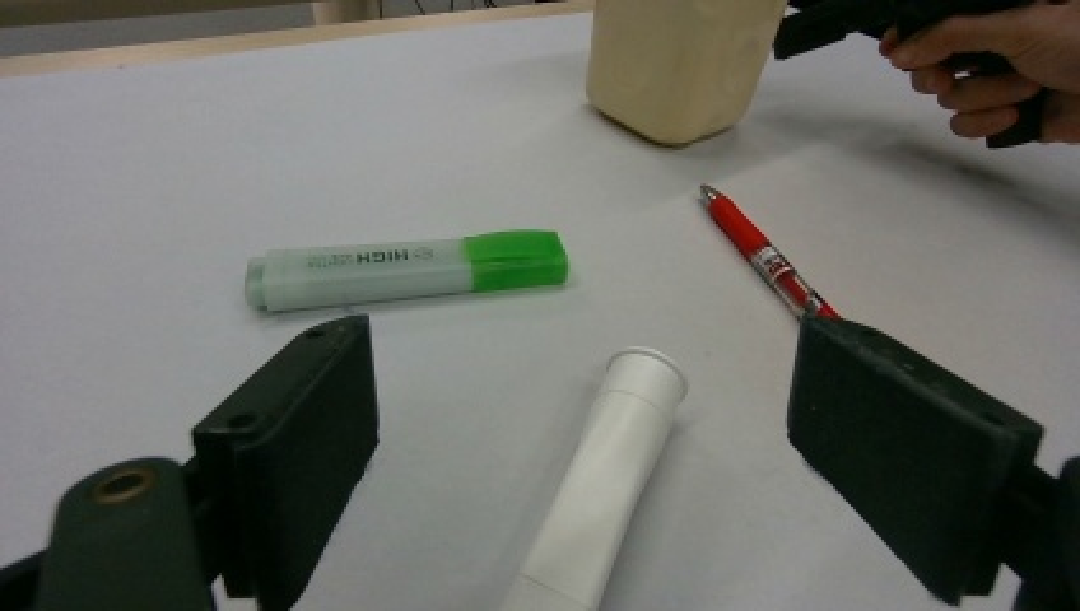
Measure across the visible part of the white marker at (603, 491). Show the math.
Real size ≈ 2.0 cm
Opposite edges: (565, 474), (635, 505)
Size in pixels = √((635 - 565)² + (505 - 474)²) = 77 px
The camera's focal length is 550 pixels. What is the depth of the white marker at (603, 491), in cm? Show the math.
Distance from the camera = focal length × real size / size in pixels = 550 × 2.0 / 77 = 14.3 cm
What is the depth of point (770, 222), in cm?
28.2
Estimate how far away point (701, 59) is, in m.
0.286
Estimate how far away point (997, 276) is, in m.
0.265
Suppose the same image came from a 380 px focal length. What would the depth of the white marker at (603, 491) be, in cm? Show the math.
Distance from the camera = focal length × real size / size in pixels = 380 × 2.0 / 77 = 9.9 cm
